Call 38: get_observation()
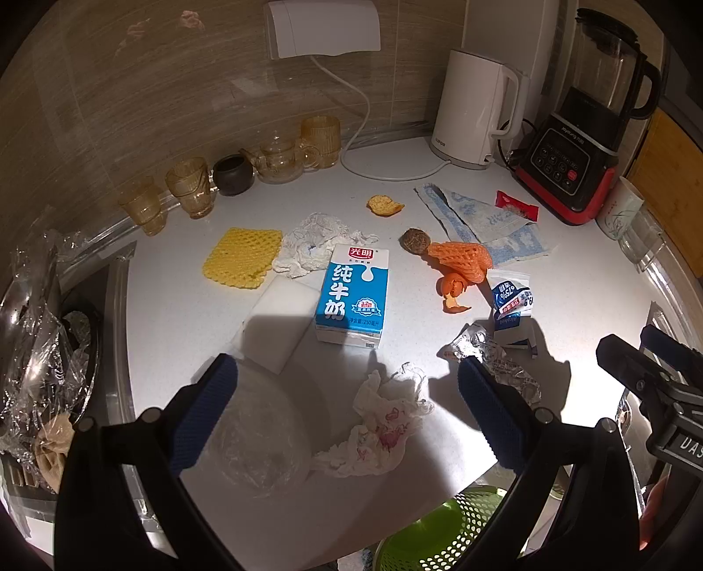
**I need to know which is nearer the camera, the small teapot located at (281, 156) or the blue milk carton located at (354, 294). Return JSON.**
{"result": "blue milk carton"}

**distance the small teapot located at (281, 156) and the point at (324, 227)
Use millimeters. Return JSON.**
{"result_mm": 186}

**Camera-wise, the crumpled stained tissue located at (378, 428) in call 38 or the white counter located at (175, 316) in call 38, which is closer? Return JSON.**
{"result": "crumpled stained tissue"}

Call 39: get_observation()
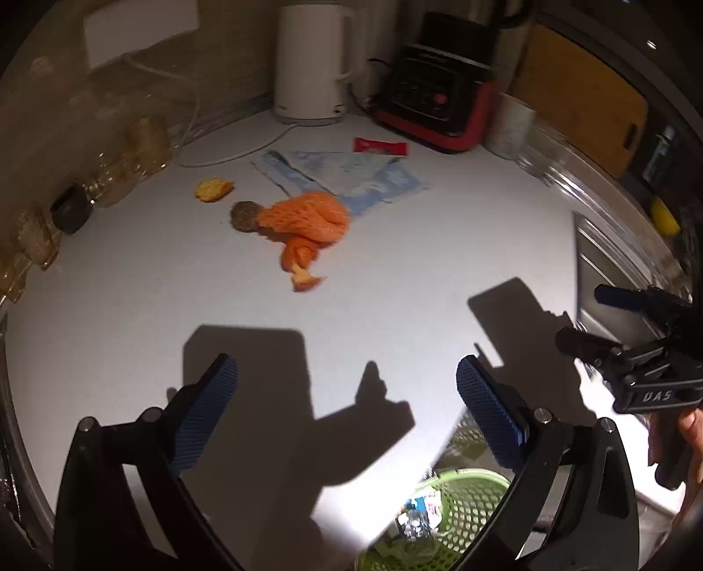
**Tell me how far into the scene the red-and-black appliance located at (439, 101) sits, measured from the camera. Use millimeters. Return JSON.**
{"result_mm": 362}

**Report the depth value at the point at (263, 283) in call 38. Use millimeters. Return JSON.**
{"result_mm": 325}

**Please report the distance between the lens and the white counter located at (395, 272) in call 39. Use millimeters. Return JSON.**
{"result_mm": 256}

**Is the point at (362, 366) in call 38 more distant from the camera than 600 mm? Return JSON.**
{"result": false}

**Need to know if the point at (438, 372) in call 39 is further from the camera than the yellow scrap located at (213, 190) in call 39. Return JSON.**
{"result": false}

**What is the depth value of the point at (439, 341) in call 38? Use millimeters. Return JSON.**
{"result_mm": 280}

